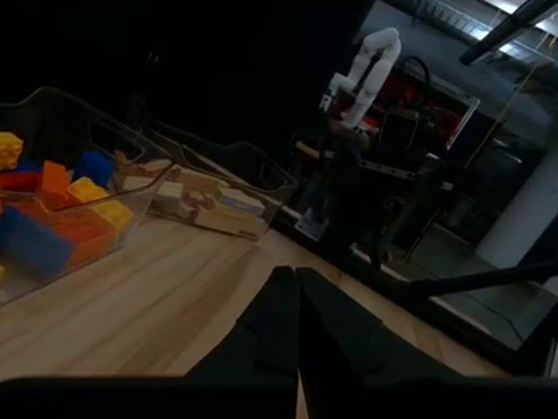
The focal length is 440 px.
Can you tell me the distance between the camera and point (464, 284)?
2.449ft

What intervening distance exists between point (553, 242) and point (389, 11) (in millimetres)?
2919

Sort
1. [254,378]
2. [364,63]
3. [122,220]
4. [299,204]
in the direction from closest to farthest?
[254,378], [122,220], [299,204], [364,63]

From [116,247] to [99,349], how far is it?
148 millimetres

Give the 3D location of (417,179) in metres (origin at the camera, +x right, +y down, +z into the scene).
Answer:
(0.171, -0.037, 0.547)

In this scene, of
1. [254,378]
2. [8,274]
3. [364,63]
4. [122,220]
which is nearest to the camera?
[254,378]

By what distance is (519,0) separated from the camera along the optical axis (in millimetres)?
3730

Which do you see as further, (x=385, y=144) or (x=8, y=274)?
(x=385, y=144)

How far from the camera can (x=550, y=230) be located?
4.555 m

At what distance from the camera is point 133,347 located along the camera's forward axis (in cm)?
34.3

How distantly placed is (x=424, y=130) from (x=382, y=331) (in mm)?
590

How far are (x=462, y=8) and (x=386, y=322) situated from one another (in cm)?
443.7

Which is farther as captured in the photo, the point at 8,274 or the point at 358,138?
the point at 358,138

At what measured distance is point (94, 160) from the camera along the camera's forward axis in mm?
459

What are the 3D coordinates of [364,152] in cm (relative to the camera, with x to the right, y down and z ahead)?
(11.5, -7.7, 60.1)

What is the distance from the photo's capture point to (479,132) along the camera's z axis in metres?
4.562

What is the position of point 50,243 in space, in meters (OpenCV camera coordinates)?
(-0.191, 0.029, 0.352)

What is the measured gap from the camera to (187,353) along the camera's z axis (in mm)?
370

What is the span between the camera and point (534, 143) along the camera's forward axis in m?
4.471

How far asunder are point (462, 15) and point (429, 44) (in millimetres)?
386

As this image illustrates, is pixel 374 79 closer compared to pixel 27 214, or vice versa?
pixel 27 214

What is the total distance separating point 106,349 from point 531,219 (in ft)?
16.408

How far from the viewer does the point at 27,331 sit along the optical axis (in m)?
0.301
